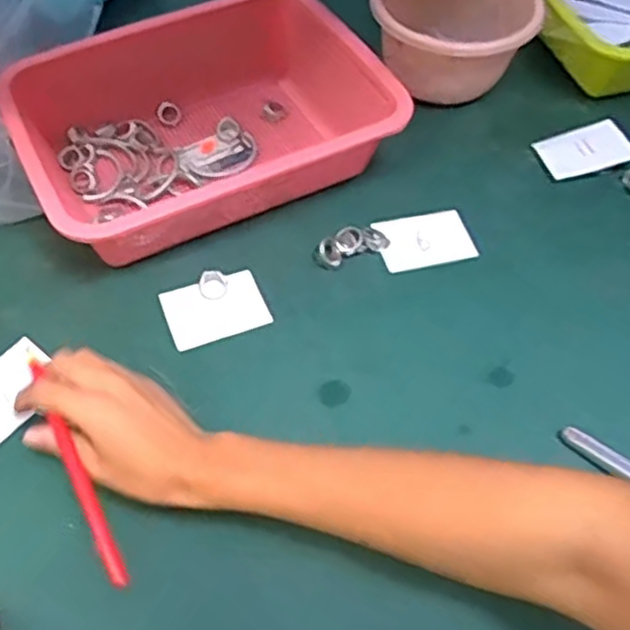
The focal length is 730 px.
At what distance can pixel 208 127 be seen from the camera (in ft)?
2.235

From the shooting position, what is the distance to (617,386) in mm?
562

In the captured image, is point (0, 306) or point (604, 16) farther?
point (604, 16)

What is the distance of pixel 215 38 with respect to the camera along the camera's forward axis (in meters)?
0.710

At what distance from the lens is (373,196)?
62.3 centimetres

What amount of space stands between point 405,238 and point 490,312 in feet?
0.296

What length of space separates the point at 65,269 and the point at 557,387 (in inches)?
15.27

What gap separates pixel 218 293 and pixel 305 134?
197 millimetres

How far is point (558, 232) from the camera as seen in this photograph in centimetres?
62.7

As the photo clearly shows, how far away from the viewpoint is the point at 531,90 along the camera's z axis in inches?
27.93

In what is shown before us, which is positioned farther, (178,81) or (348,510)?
(178,81)

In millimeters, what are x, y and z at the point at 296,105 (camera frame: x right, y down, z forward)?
(-19, -208, 710)

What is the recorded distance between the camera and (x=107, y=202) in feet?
1.986

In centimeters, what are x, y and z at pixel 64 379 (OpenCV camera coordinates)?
(-15.6, 4.0, 43.9)

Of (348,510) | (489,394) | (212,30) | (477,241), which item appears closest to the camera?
(348,510)

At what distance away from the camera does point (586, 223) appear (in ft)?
2.074

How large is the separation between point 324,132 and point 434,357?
25.6 centimetres

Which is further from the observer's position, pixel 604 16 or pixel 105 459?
pixel 604 16

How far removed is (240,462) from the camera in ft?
1.381

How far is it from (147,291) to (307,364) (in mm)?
140

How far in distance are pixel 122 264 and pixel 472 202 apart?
0.299 metres

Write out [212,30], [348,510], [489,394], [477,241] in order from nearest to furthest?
[348,510] < [489,394] < [477,241] < [212,30]

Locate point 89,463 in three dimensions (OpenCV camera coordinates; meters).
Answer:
(-0.136, 0.089, 0.432)
